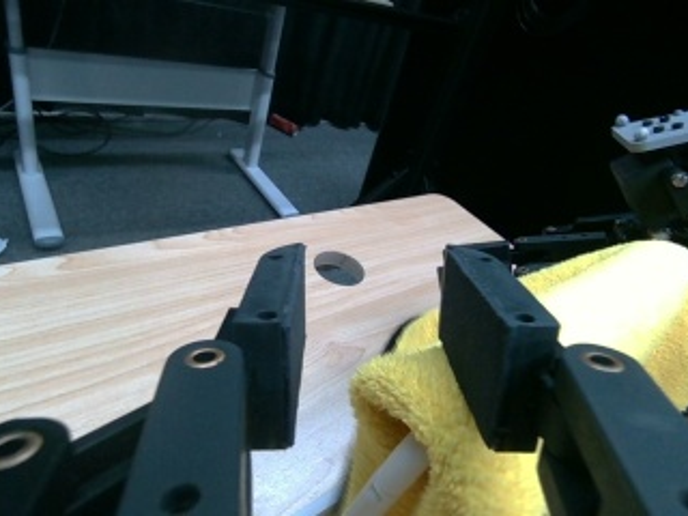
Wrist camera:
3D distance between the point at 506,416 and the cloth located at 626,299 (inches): 2.7
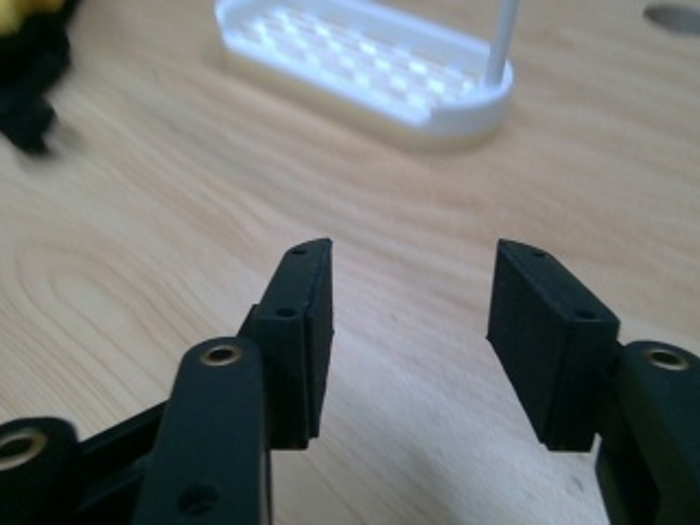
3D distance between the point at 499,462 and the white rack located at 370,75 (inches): 7.3
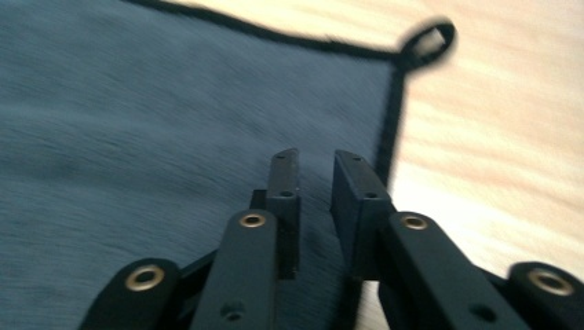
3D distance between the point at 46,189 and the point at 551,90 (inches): 11.4
